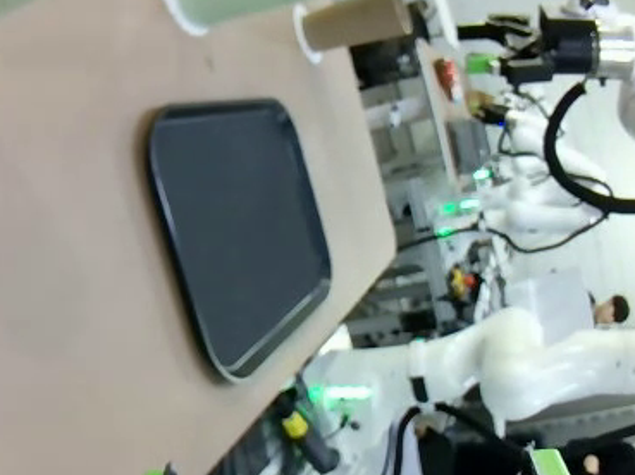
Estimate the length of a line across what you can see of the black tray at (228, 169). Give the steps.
True size ≈ 26.0 cm
Opposite edges: (207, 103), (277, 345)
Size in pixels = √((277 - 207)² + (345 - 103)²) = 252 px
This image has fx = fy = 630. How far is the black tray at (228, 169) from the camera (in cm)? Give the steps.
Depth = focal length × true size / size in pixels = 630 × 26.0 / 252 = 65.0 cm
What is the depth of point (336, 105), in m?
1.025
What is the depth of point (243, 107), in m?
0.683
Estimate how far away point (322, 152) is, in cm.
92.1
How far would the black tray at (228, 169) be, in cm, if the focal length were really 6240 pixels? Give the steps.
Depth = focal length × true size / size in pixels = 6240 × 26.0 / 252 = 643.8 cm
